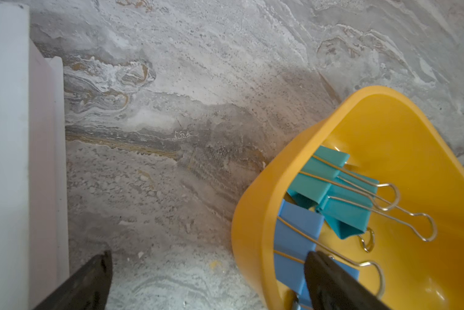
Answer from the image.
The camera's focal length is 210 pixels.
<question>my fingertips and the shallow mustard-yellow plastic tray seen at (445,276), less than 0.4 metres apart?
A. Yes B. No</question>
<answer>A</answer>
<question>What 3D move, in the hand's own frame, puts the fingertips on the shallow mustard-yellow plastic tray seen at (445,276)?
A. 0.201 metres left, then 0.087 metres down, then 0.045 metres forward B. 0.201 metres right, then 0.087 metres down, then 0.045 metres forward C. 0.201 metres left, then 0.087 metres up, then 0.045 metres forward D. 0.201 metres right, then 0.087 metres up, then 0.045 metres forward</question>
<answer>B</answer>
